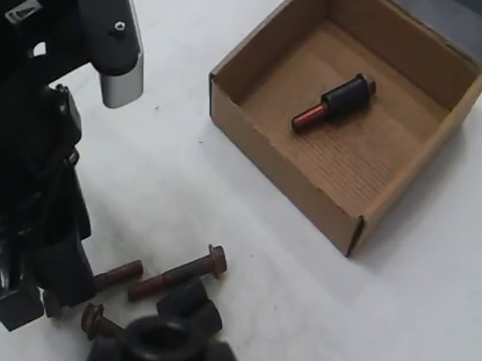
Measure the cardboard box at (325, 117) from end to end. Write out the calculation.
True size ≈ 14.0 cm
Opposite edges: (267, 176), (420, 23)
Size in the image = √((420 - 267)² + (176 - 23)²) = 216 px
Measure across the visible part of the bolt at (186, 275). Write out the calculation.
True size ≈ 6.2 cm
Opposite edges: (138, 301), (224, 256)
Size in the image = √((224 - 138)² + (301 - 256)²) = 97 px
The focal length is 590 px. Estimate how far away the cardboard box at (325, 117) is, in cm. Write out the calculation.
Depth = focal length · true size / size in the image = 590 · 14.0 / 216 = 38.2 cm
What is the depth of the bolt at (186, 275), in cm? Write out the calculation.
Depth = focal length · true size / size in the image = 590 · 6.2 / 97 = 37.7 cm
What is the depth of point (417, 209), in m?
0.374
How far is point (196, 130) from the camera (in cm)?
42.3
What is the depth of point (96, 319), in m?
0.355
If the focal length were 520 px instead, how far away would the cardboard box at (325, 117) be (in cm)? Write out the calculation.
Depth = focal length · true size / size in the image = 520 · 14.0 / 216 = 33.7 cm
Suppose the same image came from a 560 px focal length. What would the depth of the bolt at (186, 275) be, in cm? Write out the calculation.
Depth = focal length · true size / size in the image = 560 · 6.2 / 97 = 35.8 cm
